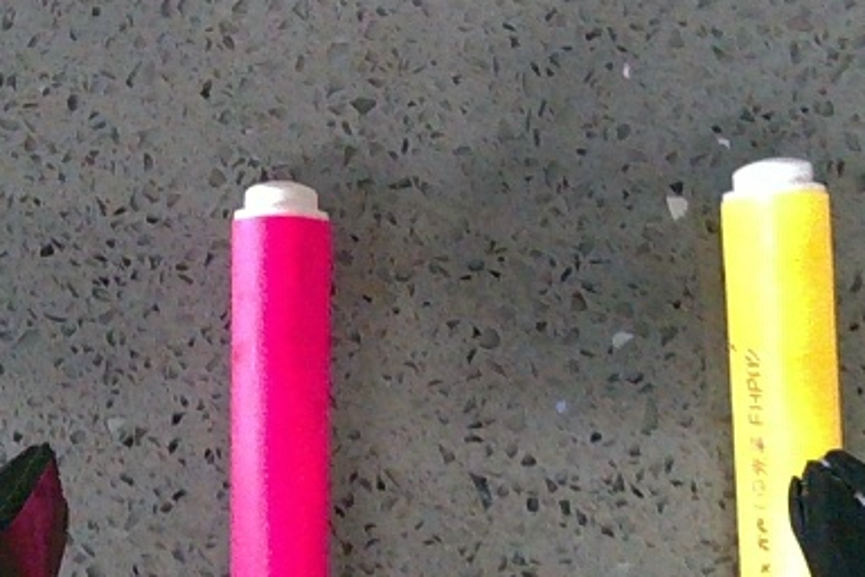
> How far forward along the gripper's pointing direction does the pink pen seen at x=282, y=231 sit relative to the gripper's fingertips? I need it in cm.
about 4.5 cm
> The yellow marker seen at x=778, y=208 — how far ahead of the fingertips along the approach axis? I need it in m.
about 0.042 m
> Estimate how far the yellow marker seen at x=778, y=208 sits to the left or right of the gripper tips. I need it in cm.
right by 5.5 cm
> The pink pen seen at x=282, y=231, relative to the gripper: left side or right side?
left
